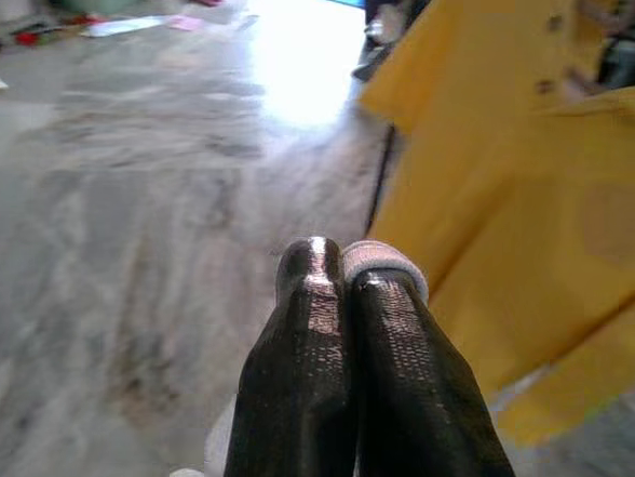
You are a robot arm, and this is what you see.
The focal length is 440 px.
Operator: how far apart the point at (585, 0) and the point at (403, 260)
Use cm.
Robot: 38.9 cm
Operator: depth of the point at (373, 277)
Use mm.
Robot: 78 mm
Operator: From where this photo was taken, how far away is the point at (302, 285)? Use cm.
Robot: 7.5 cm
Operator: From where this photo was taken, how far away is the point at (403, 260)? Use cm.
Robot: 8.4 cm
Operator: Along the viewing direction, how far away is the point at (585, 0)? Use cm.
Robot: 35.5 cm
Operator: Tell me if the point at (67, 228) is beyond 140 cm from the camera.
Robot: no
